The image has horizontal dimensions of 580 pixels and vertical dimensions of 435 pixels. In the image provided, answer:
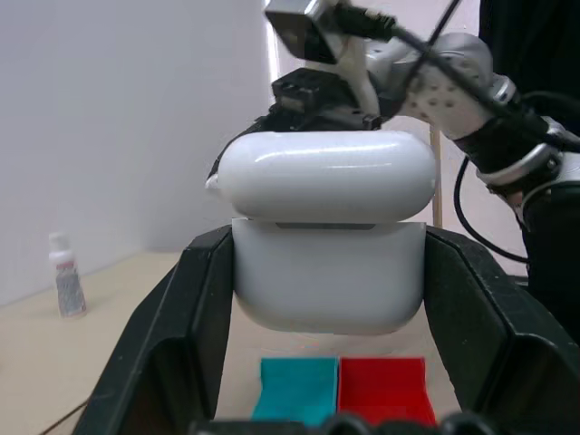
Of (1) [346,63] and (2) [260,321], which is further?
(1) [346,63]

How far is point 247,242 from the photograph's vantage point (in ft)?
0.302

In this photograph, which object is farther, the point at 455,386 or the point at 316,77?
the point at 316,77

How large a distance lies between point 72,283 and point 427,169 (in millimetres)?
592

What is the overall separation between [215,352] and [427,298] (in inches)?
2.12

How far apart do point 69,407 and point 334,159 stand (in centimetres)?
37.5

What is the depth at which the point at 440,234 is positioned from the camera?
0.290 ft

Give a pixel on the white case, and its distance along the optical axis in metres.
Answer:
(326, 236), 0.089 metres

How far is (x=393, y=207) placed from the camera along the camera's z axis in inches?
3.11

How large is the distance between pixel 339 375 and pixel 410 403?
0.198ft

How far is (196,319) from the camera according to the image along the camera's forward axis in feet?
0.204

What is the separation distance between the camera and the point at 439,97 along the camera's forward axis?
0.280 m

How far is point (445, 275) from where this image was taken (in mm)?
80

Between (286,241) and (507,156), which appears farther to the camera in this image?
(507,156)

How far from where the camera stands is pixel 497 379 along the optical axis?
62 millimetres

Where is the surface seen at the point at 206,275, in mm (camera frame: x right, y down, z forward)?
(-17, 11, 73)

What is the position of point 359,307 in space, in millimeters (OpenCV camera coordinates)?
(18, 21, 88)

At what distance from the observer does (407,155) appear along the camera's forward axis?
0.253 feet
